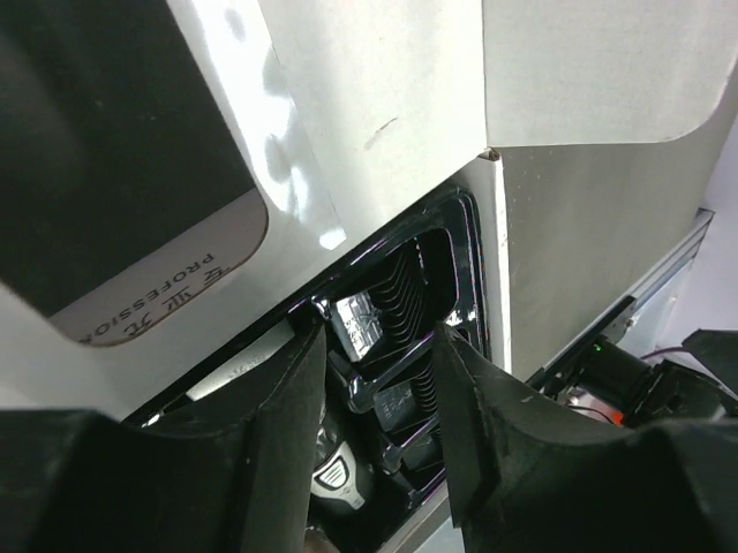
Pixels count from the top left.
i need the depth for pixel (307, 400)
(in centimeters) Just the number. 10.6
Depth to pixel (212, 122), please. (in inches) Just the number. 5.5
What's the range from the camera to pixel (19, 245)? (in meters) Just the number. 0.123
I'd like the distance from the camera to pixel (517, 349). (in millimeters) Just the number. 397
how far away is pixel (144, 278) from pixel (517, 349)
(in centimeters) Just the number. 33.1
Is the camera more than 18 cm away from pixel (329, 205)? No
